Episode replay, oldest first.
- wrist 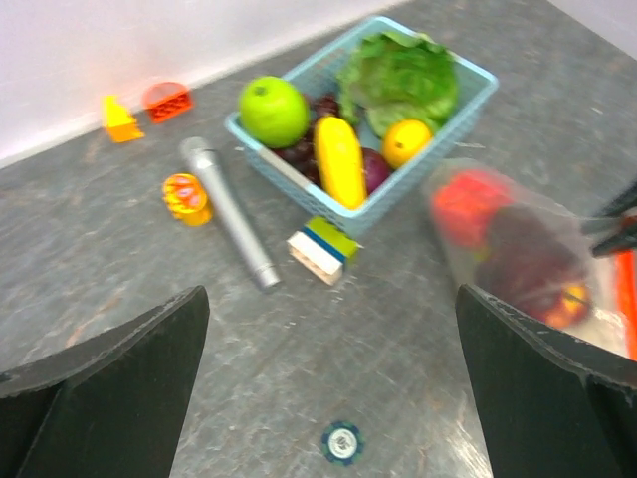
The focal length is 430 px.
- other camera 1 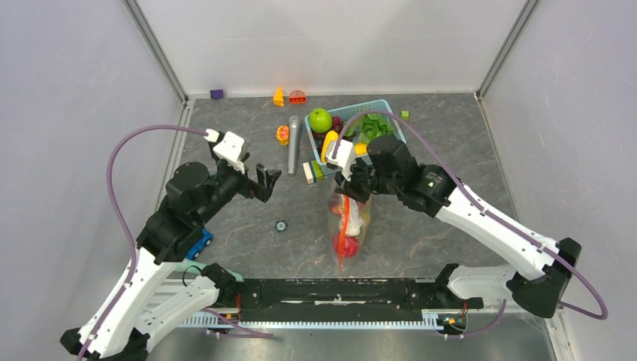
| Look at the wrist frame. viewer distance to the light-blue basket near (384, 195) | 48.8 centimetres |
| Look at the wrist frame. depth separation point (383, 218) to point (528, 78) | 12.1 centimetres |
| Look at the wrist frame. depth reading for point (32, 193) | 58.6 centimetres |
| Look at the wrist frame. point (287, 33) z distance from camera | 73.0 centimetres |
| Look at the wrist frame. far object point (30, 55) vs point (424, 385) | point (30, 55) |
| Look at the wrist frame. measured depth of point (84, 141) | 62.9 centimetres |
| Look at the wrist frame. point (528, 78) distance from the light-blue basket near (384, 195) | 37.6 centimetres |
